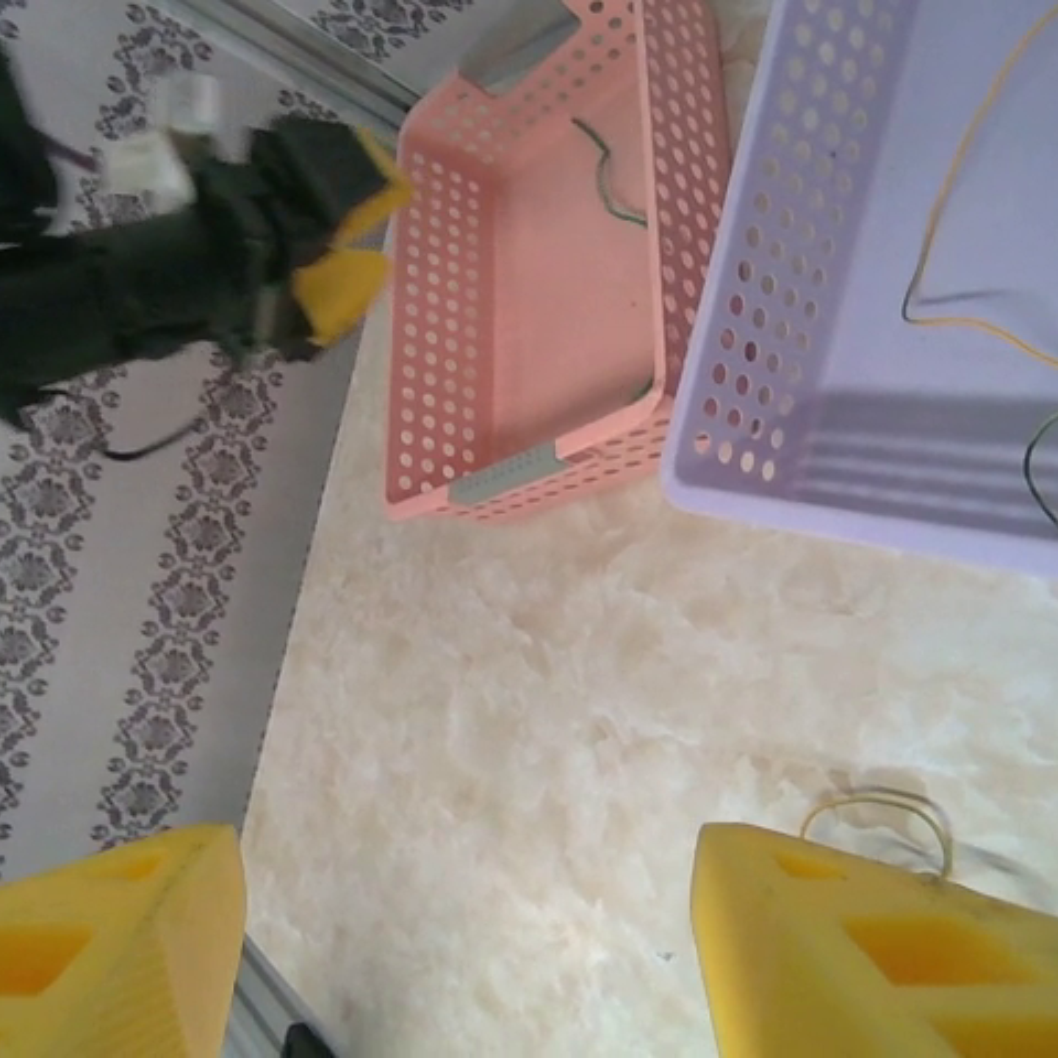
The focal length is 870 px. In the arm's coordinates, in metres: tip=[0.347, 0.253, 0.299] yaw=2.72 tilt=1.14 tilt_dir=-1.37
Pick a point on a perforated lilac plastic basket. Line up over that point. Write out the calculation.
Perforated lilac plastic basket: at (827, 417)
Spot straight below the gripper: right of the image
Error right in the image: about -0.084 m
Error up in the image: about 0.192 m
Image right, in the arm's axes = (cos(yaw), sin(yaw)) = (cos(2.72), sin(2.72)) = (-0.912, 0.409)
Image up, in the arm's axes = (-sin(yaw), cos(yaw)) = (-0.409, -0.912)
Move = error right * image right + error up * image up = -0.084 * (-0.912, 0.409) + 0.192 * (-0.409, -0.912) = (-0.002, -0.209) m
Goal = tip + move = (0.347, 0.253) + (-0.002, -0.209) = (0.345, 0.044) m
Length of the move = sqrt((-0.002)^2 + (-0.209)^2) = 0.209 m
Lined up to begin with (within 0.02 m)? 0.209 >= 0.02, so no
